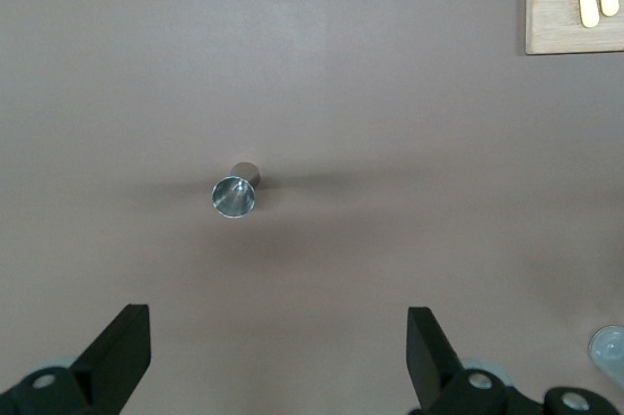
* **left or right the jigger located at column 233, row 194:** left
* **end effector to the jigger located at column 233, row 194 axial (cm):** 32.9
